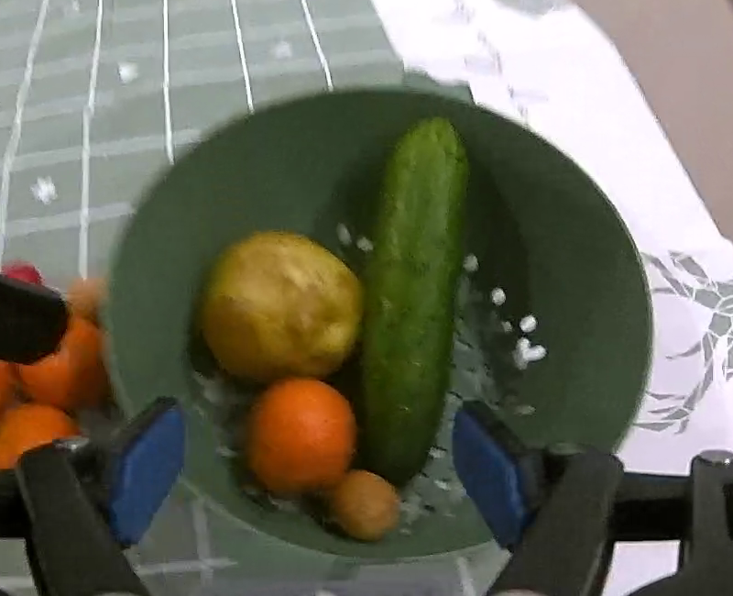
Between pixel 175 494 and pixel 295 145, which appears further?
pixel 295 145

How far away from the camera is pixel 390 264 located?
264 millimetres

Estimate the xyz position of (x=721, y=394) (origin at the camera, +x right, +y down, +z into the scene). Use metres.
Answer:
(0.173, 0.049, 0.302)

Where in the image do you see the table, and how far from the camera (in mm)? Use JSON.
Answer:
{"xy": [112, 18], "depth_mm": 436}

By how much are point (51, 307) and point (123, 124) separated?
0.862 feet

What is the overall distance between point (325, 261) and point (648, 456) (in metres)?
0.167

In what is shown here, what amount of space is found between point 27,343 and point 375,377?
0.467 feet

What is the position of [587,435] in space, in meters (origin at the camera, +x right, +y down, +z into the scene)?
(0.077, 0.048, 0.227)

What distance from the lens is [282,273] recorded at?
25.4cm

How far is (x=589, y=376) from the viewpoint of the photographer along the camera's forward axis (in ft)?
0.830

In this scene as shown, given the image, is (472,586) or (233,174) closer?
(472,586)

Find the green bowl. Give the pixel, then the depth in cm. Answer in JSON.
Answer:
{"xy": [588, 219], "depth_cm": 26.5}

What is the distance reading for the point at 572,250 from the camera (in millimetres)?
277

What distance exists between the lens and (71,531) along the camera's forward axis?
0.071 metres

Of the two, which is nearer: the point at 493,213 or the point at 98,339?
the point at 98,339

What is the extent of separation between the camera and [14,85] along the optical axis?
397mm

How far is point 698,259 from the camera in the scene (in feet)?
1.130

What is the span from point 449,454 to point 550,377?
5.4 cm

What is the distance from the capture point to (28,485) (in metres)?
0.082
